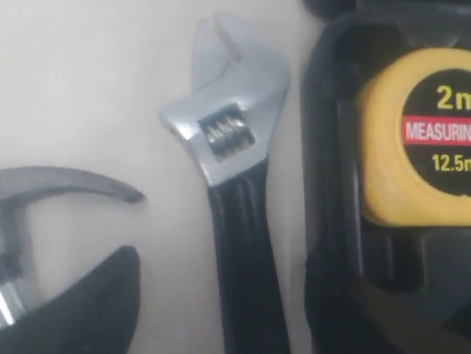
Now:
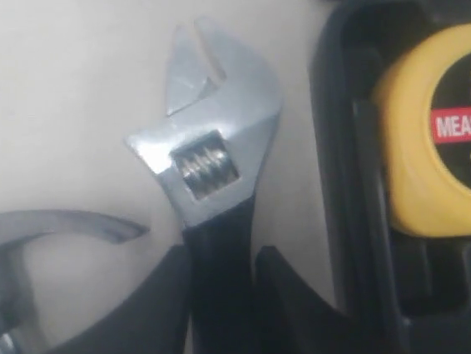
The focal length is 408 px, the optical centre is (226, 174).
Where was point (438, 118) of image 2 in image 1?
[408, 123]
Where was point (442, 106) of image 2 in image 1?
[411, 113]
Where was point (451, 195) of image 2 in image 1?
[414, 189]
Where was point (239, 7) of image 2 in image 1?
[244, 19]
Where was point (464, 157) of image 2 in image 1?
[427, 158]
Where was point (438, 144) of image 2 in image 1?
[406, 145]
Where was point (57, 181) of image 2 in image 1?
[67, 152]
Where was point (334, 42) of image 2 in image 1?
[325, 53]
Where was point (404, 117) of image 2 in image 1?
[379, 120]
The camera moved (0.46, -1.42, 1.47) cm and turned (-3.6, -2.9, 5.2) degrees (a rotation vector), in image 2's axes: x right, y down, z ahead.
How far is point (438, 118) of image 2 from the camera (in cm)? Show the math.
Same point in image 1: (408, 123)
Lens distortion: small
Corrected for the turn = (408, 123) rotated by (3.6, 2.9, -5.2) degrees = (429, 77)
Disparity in y = 77 - 118 = -41 px
Pixels from centre = 77 - 174 = -97 px
Depth = (focal length * move down - pixels from centre * move ahead) / disparity = (408 * (-1.42) - (-97) * 1.47) / (-41) = (-579.36 - (-142.59)) / (-41) = -436.77 / (-41) = 10.7 cm
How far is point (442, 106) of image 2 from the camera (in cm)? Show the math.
Same point in image 1: (411, 113)
Lens distortion: small
Corrected for the turn = (411, 113) rotated by (3.6, 2.9, -5.2) degrees = (431, 66)
Disparity in y = 66 - 106 = -40 px
Pixels from centre = 66 - 174 = -108 px
Depth = (focal length * move down - pixels from centre * move ahead) / disparity = (408 * (-1.42) - (-108) * 1.47) / (-40) = (-579.36 - (-158.76)) / (-40) = -420.6 / (-40) = 10.5 cm
